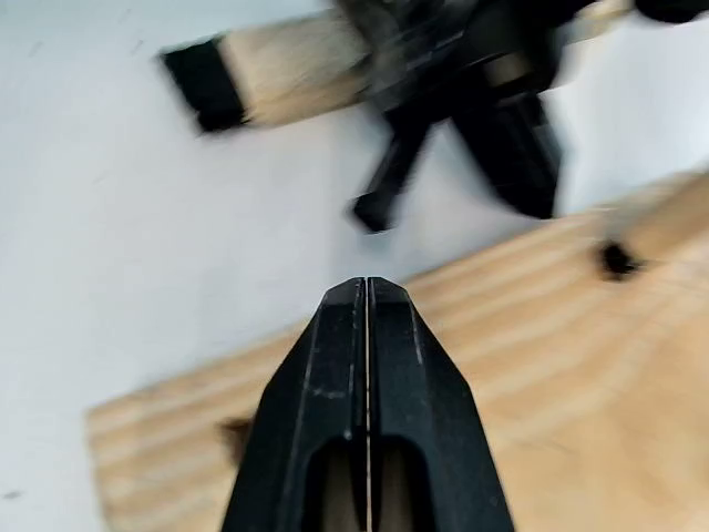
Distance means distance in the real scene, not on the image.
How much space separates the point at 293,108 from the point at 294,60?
2.3cm

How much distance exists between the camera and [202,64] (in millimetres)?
153

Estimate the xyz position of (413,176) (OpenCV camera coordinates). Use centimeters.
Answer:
(2.2, -4.2, 14.2)

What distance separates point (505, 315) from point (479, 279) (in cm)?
1.7

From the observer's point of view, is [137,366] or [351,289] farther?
[137,366]

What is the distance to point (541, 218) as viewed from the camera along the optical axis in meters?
0.152

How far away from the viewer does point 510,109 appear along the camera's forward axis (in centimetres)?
13.0

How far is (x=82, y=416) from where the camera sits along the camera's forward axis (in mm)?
110

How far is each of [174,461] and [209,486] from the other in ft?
0.046

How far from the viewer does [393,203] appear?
5.46 inches

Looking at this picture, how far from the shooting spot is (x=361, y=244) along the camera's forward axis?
5.63 inches

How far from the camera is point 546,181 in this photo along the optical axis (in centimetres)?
14.2

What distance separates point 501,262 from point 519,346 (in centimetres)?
3.4

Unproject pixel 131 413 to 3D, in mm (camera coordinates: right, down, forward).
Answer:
(-76, 46, 112)

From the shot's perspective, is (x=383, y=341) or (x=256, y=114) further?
(x=256, y=114)

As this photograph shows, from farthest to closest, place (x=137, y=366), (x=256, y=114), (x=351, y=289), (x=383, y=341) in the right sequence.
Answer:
(x=256, y=114) → (x=137, y=366) → (x=351, y=289) → (x=383, y=341)

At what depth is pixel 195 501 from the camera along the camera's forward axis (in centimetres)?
10.6

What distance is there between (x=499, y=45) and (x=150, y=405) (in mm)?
164

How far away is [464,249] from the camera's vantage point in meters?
0.146

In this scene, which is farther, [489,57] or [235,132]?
[235,132]

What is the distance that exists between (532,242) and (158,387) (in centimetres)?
15.3

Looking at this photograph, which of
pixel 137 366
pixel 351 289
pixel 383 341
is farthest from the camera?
pixel 137 366

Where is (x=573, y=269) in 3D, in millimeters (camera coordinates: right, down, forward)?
(88, -2, 141)
